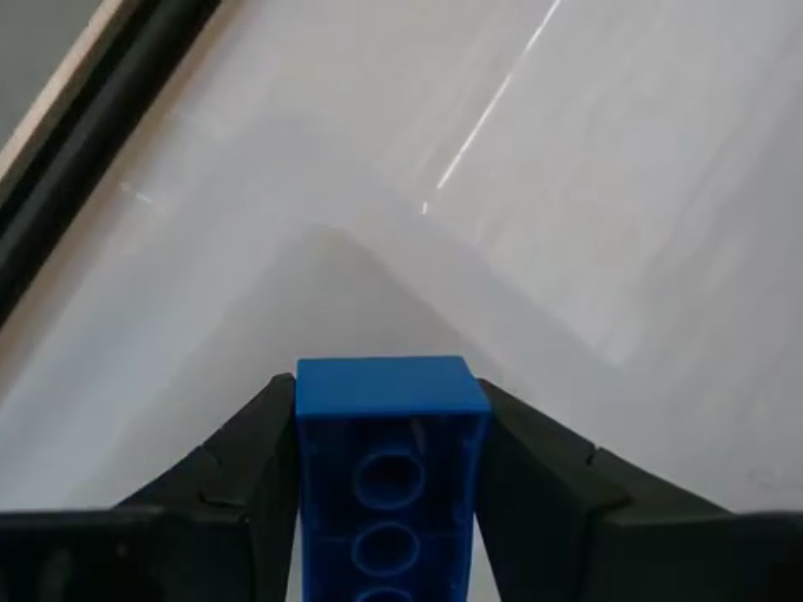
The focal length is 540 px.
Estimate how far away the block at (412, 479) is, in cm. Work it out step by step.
True size ≈ 2.9 cm
Edges: (301, 479), (475, 479)
Apparent size = 475 − 301 = 174 px
Distance = focal length × true size / apparent size = 540 × 2.9 / 174 = 9.0 cm
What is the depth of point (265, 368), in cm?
18.9
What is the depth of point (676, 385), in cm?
17.7
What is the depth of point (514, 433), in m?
0.08
